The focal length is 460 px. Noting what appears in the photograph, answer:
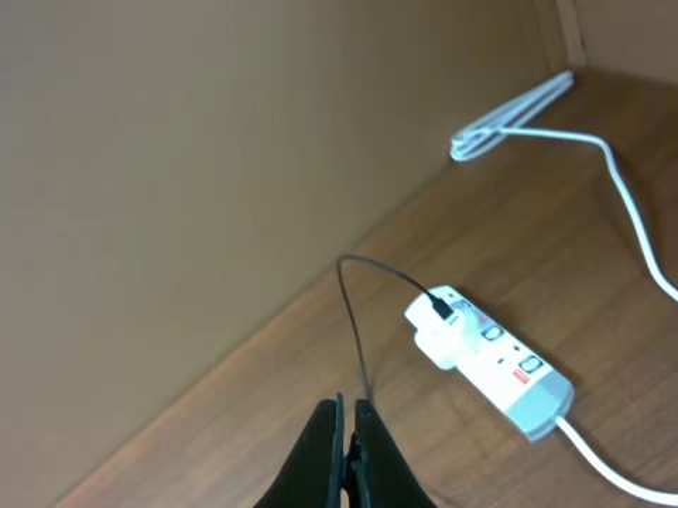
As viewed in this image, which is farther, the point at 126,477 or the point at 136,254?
the point at 126,477

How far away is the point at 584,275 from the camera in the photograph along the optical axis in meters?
0.489

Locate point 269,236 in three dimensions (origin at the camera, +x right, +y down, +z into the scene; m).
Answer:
(-0.100, -0.026, 0.664)

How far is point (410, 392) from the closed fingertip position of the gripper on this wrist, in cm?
44.9

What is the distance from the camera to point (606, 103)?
62.0 cm

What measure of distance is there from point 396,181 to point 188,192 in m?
0.307

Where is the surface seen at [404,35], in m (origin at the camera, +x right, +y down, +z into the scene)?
(0.087, -0.287, 0.598)

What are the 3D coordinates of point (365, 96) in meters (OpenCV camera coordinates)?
(0.036, -0.213, 0.619)

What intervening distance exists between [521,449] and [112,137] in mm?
540

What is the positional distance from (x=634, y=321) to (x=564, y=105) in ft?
1.199

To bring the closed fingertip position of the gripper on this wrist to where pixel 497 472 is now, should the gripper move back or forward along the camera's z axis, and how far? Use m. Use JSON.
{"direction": "forward", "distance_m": 0.326}

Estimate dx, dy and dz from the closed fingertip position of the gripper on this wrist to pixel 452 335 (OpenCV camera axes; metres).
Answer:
(0.115, 0.048, 0.372)

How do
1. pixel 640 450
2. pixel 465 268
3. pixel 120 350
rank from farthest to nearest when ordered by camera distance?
1. pixel 120 350
2. pixel 465 268
3. pixel 640 450

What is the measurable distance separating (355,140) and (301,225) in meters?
0.145

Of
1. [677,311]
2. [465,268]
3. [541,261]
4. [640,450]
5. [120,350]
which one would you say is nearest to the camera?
[640,450]

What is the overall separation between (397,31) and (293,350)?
458 mm

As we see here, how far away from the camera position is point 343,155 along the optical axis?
649 millimetres

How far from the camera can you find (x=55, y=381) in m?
0.642

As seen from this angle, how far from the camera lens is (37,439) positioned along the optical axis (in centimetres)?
67.6

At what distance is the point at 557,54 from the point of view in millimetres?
696

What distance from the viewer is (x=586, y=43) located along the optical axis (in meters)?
0.658

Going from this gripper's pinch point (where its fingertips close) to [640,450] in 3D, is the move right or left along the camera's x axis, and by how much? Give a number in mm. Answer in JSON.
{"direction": "right", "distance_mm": 248}

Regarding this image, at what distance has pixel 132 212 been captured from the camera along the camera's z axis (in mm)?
571

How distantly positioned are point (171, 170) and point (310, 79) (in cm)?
20.6

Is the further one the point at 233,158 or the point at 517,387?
the point at 233,158

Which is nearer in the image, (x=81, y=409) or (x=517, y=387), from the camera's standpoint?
(x=517, y=387)

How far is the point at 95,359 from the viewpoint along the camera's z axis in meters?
0.650
